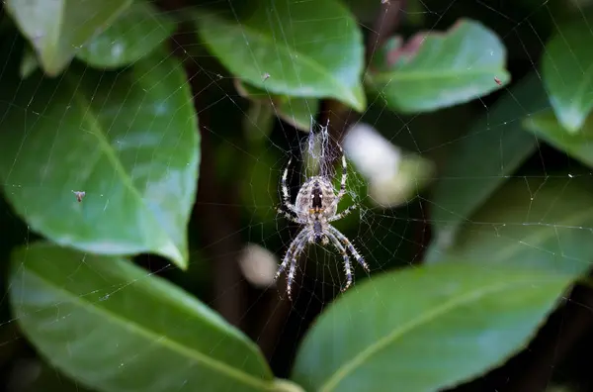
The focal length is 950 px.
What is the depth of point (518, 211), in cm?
26.6
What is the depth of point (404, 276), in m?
0.262
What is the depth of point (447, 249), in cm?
26.4
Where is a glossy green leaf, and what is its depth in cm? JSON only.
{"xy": [485, 159], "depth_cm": 26.6}
